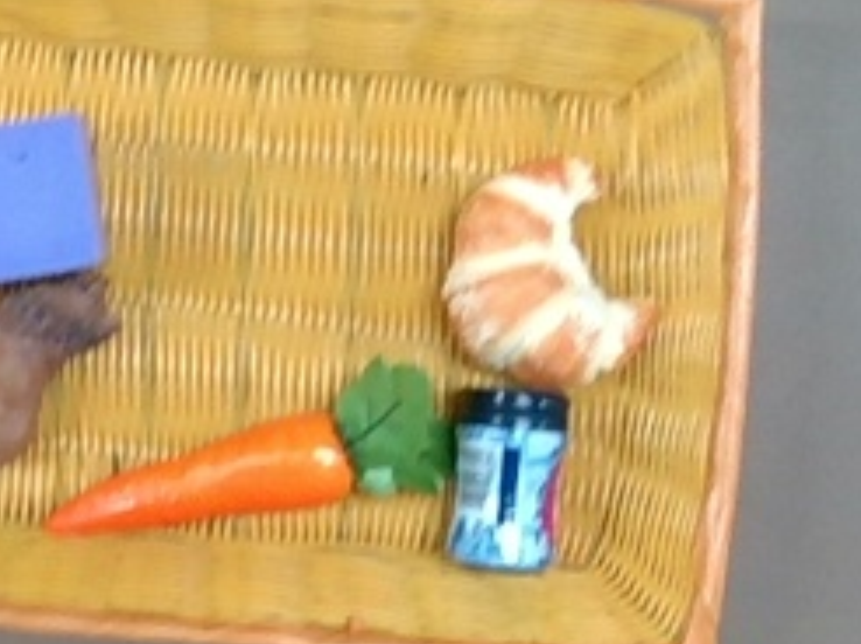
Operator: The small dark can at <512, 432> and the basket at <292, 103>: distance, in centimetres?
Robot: roughly 17.7 centimetres
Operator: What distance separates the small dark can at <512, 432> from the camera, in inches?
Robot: roughly 22.9 inches
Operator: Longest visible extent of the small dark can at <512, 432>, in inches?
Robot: roughly 3.0 inches
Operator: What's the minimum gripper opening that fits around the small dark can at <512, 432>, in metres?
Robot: roughly 0.044 metres
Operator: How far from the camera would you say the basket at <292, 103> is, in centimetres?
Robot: roughly 60.3 centimetres
